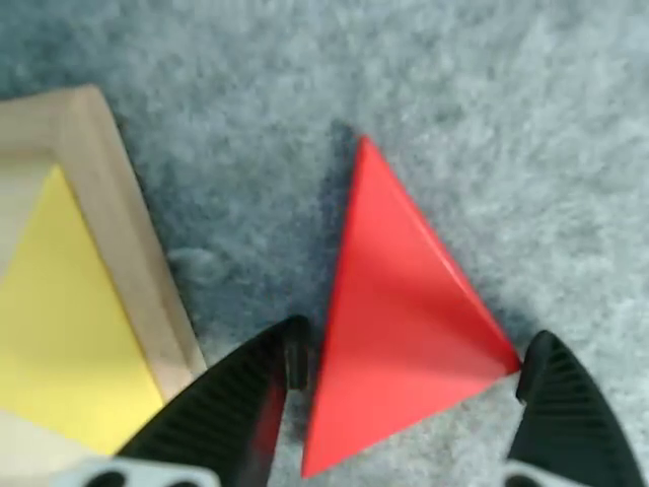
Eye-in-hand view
Estimate the distance between the camera and the red triangle located at <406, 325>. I need it in inches.
I'd say 4.2in.
Can you tell me whether the point at <456, 423> or the point at <589, 170> is closer to the camera?
The point at <589, 170> is the nearer one.
the depth at the point at <622, 143> (inches)?
It's 3.7in away.
Depth of the point at <68, 444> minus depth of the point at <11, 253> (inches)?
by 1.0in
What's the camera depth reading for the point at <465, 396> (inches)?
Approximately 4.5in.
In this photo, does the point at <122, 230> lie less than 2in from the point the shot was taken from? Answer yes or no.
No.
